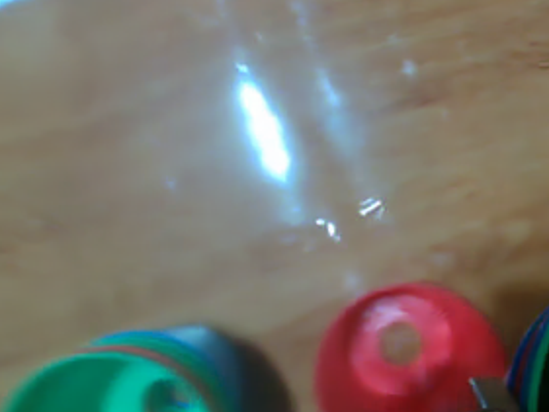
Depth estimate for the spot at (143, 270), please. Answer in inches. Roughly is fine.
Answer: 18in, roughly.
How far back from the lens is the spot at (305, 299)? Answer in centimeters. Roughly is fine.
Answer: Looks like 44cm.
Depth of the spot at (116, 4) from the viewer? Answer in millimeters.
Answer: Estimated at 443mm.
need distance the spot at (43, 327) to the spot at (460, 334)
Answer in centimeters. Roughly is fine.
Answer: About 20cm.
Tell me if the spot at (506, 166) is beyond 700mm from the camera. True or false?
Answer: false
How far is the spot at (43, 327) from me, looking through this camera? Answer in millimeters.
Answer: 452mm from the camera.
